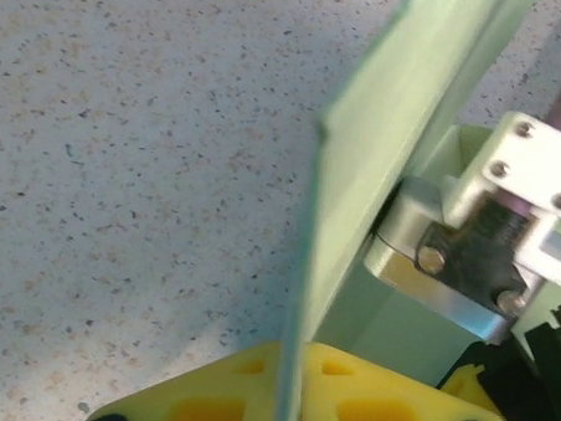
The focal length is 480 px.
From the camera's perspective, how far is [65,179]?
0.664 feet

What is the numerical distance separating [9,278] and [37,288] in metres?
0.01

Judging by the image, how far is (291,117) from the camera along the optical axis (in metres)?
0.23

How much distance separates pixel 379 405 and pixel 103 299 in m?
0.15

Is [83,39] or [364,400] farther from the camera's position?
[83,39]

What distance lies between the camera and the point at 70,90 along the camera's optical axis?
0.22 metres

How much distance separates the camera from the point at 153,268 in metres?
0.20

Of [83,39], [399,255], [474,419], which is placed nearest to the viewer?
[474,419]

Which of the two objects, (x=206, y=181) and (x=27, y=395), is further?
(x=206, y=181)

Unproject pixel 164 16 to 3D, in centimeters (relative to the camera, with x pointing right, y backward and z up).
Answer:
(-5.8, -23.9, 9.7)

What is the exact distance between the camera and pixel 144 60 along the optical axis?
0.23m

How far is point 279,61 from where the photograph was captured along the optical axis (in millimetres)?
243

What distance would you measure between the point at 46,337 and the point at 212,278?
65mm

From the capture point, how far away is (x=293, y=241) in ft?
0.70

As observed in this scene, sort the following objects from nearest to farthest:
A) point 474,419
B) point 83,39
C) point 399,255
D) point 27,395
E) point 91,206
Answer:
point 474,419, point 399,255, point 27,395, point 91,206, point 83,39

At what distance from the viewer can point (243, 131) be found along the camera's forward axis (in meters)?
0.23

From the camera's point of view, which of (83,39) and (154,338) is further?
(83,39)

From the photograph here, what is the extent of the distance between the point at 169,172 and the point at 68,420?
0.10 metres

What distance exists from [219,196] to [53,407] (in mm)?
101

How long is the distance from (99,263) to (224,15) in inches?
5.49

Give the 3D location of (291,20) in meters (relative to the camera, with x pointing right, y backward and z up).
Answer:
(0.006, -0.253, 0.101)

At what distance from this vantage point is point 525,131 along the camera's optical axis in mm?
98

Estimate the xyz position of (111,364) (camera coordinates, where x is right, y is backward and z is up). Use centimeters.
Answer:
(-6.3, -18.3, -5.7)
